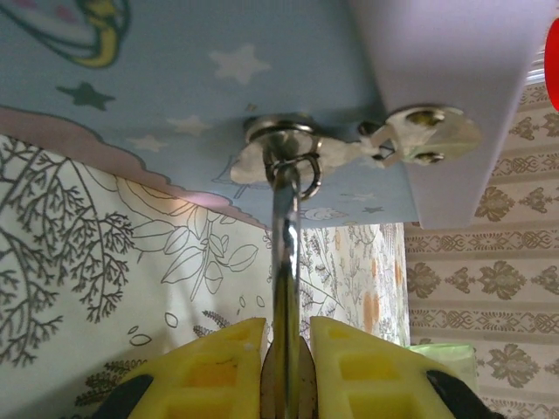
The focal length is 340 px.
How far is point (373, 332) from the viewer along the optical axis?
31.6 cm

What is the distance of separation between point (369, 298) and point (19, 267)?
11.54 inches

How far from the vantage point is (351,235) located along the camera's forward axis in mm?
269

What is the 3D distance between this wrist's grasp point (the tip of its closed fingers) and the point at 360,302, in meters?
0.20

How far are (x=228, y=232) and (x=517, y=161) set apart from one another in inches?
27.67

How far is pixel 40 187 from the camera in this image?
6.1 cm

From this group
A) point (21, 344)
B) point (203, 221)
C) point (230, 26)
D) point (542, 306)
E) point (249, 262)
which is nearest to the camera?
point (230, 26)

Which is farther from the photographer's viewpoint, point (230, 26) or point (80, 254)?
point (80, 254)

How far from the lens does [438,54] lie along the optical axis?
3.7 centimetres

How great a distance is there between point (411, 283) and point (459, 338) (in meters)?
0.12

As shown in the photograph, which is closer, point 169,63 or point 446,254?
point 169,63

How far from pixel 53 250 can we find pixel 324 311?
15.9 cm

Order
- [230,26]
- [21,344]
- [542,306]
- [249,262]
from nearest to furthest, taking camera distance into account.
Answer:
[230,26], [21,344], [249,262], [542,306]

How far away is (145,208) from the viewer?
83mm

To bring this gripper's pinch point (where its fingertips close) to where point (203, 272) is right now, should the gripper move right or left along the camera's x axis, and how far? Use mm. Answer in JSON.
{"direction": "left", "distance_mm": 25}

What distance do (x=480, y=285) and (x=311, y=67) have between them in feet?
2.27

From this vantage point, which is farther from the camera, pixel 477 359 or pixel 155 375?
pixel 477 359

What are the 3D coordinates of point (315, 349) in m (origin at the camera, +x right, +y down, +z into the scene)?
(0.007, 0.031, 0.075)

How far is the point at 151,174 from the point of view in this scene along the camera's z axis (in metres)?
0.07

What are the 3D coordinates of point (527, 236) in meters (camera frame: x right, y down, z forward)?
(0.438, 0.046, 0.601)

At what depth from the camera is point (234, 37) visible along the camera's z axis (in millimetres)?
38

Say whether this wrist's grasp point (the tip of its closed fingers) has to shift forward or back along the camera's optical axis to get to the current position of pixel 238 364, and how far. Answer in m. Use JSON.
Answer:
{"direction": "back", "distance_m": 0.026}

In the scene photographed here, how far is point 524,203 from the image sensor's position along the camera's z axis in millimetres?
614

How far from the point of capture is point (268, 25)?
0.04m

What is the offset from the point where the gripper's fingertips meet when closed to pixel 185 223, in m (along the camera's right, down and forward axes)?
(-0.029, -0.030, 0.002)

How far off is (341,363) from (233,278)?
56 mm

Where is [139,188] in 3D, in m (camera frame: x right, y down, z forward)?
(-0.035, -0.005, 0.082)
